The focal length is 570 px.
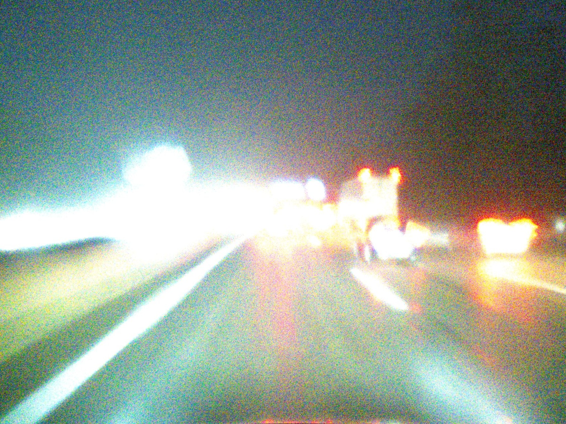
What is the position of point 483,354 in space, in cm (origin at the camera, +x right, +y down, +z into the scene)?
(224, 152, 636)

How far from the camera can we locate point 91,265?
925 centimetres

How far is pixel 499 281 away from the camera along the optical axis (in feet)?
42.0

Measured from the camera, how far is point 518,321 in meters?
8.09

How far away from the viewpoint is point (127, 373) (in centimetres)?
553

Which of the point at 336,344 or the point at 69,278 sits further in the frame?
the point at 69,278

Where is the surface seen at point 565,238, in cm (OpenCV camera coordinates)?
(1355, 120, 2719)

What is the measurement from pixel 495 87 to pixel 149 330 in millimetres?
50413

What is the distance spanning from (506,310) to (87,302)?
6425mm

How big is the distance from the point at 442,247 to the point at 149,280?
8068 millimetres

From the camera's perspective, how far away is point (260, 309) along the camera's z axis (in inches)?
349

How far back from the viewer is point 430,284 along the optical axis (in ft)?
39.6

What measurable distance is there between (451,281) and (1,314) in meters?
9.38

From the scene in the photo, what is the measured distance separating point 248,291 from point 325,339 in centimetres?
416

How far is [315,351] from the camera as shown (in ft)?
21.1

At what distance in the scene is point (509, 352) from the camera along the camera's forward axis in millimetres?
6270

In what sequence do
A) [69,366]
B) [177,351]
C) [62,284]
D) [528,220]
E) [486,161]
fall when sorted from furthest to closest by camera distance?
[486,161], [528,220], [62,284], [177,351], [69,366]

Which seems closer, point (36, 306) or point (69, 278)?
point (36, 306)

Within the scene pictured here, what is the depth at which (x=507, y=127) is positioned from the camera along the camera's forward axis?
51.0m

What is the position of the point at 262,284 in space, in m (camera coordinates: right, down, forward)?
(-0.44, 1.47, 12.23)

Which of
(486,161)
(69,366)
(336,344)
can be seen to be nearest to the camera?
(69,366)

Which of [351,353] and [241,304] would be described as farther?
[241,304]

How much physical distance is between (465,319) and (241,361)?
3.81 metres
